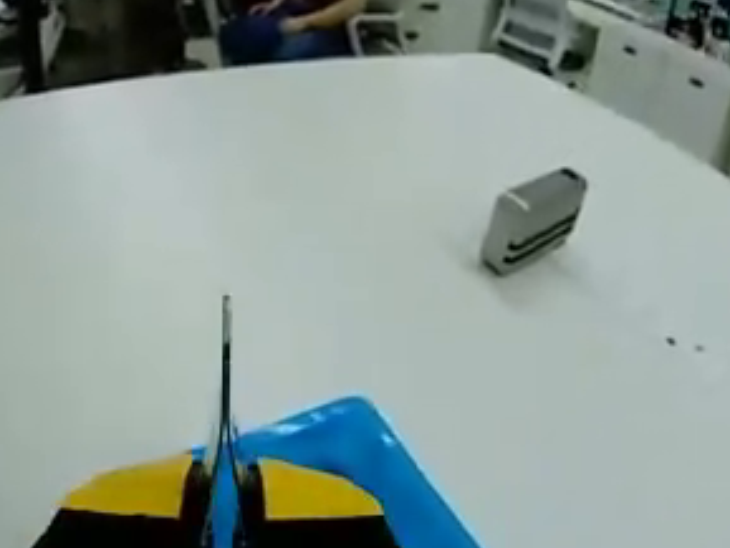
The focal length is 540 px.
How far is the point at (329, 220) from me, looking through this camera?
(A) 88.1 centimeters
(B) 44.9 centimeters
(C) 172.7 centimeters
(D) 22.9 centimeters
B
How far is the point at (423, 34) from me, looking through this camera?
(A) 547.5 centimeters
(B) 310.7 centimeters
B
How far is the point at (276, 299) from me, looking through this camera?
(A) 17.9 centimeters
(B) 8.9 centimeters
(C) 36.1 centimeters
C
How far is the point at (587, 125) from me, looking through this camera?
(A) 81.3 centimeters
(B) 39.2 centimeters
A
